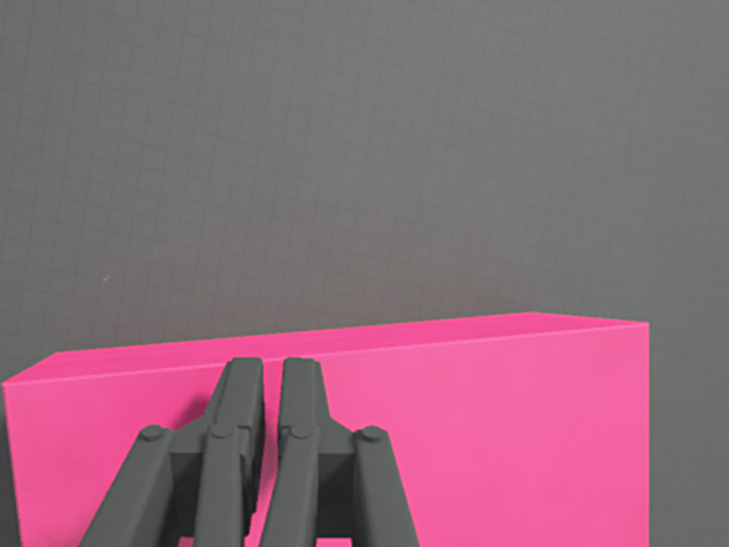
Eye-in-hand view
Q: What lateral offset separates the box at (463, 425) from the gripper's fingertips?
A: right 2.4 inches
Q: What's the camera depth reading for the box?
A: approx. 7.2 inches
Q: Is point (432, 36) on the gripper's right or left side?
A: right
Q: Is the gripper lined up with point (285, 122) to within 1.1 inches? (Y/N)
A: N
